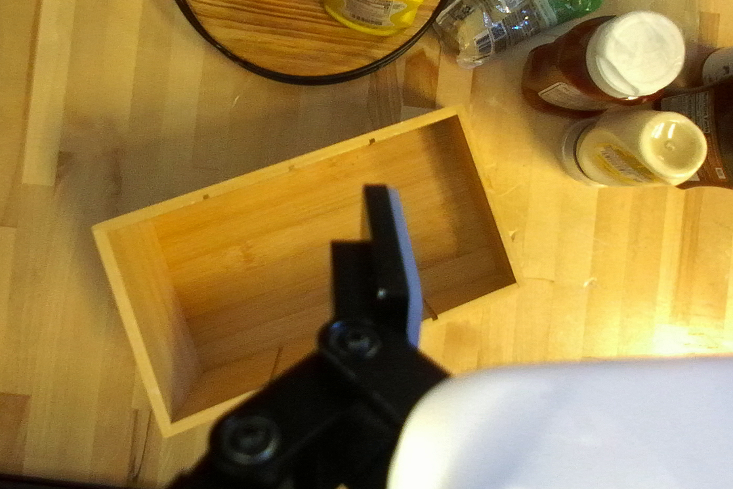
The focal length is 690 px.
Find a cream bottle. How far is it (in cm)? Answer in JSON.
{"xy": [635, 150], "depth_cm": 44.1}
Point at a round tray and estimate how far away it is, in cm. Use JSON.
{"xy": [298, 38], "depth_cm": 55.2}
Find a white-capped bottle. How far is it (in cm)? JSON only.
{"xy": [635, 54], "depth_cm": 42.2}
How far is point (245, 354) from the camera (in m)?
0.560
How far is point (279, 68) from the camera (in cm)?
55.4
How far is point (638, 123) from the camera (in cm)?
44.1
